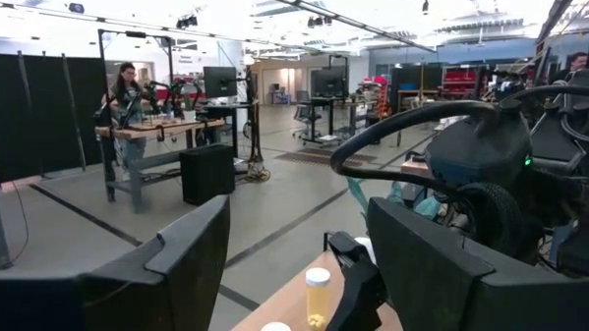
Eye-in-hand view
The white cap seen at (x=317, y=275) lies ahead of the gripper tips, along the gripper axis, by 7 in.
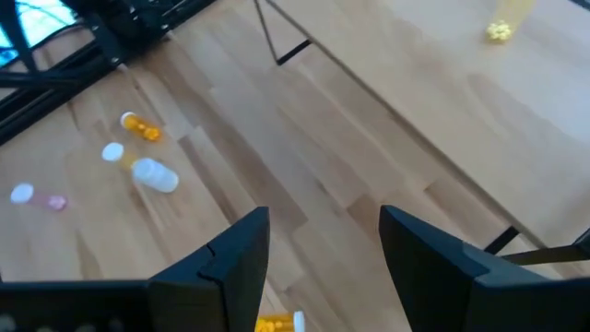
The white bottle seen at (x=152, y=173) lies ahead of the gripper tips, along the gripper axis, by 11 in.
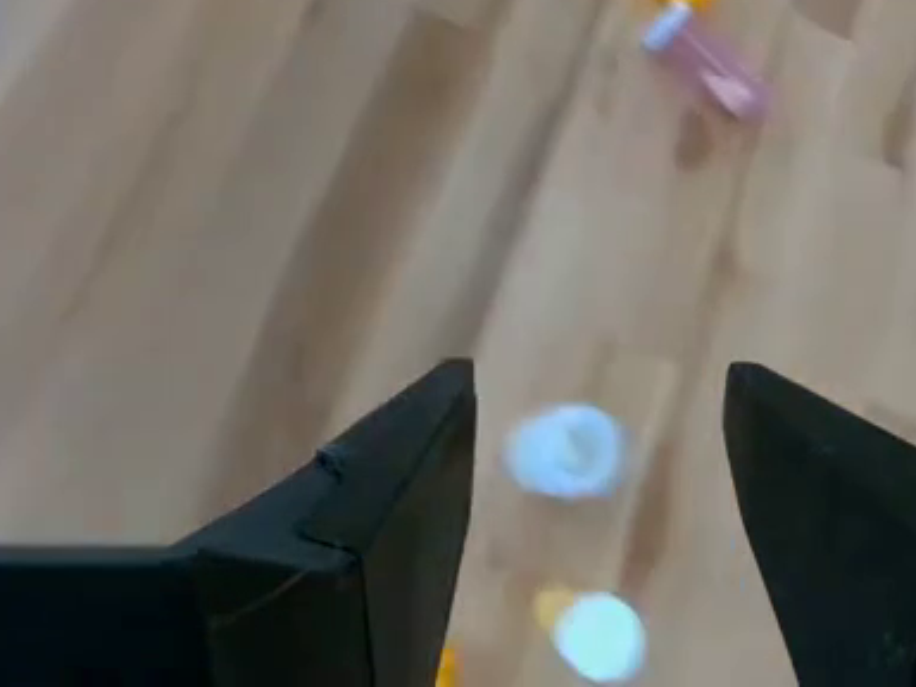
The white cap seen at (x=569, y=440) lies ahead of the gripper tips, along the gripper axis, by 6 in.
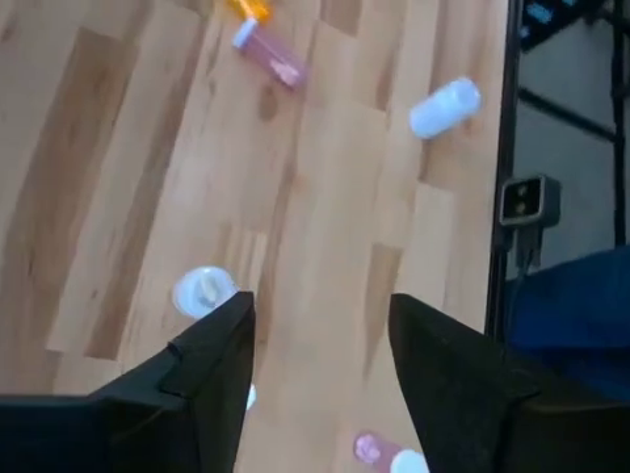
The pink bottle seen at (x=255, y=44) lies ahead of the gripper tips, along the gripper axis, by 12 in.
